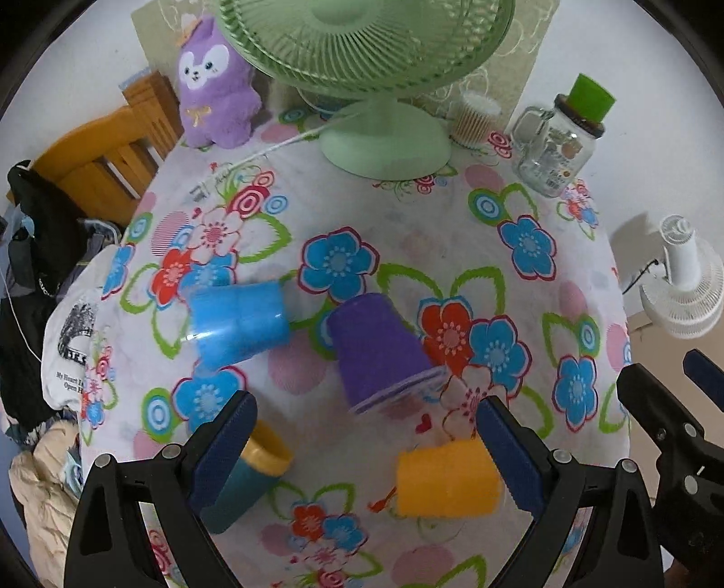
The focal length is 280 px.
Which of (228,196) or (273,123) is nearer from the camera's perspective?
(228,196)

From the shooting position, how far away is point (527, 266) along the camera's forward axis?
0.27m

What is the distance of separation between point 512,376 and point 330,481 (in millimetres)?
190

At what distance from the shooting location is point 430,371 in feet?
0.55

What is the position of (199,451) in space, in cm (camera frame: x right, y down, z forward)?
(-5.2, 4.3, 6.9)

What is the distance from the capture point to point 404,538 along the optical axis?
187 mm

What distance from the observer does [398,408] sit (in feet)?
0.73

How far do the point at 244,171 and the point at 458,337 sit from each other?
32.2cm

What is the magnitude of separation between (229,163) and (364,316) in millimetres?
302

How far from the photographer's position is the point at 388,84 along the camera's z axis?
0.530ft

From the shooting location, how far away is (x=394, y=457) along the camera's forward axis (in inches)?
8.32

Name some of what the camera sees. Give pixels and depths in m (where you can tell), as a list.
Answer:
- purple cup (380, 351): 0.177 m
- floral tablecloth (407, 217): 0.282 m
- blue cup (238, 324): 0.185 m
- green desk fan (376, 68)
- orange cup (448, 480): 0.156 m
- purple plush toy (215, 86)

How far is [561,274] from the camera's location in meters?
0.27

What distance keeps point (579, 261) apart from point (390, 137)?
0.29m

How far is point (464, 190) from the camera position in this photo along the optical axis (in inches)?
11.74

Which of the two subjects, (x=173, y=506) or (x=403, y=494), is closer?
(x=173, y=506)

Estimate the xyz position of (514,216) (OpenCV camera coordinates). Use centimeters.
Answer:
(18.3, -12.0, 29.0)

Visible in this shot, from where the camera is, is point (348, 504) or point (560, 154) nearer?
point (348, 504)
